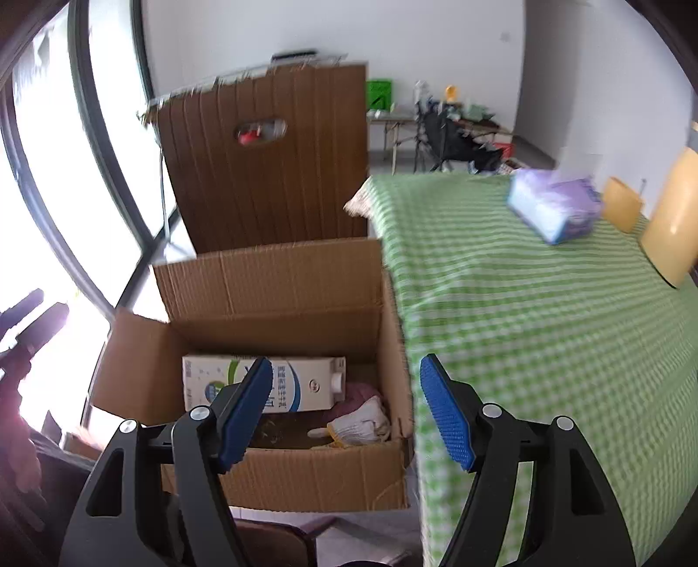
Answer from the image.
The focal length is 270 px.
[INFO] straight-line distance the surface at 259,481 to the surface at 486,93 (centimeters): 273.0
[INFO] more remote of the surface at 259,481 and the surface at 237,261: surface at 237,261
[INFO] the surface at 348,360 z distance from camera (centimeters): 42.1
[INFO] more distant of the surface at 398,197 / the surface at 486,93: surface at 486,93
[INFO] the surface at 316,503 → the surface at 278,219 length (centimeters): 45.9
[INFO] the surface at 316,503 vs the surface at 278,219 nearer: surface at 316,503
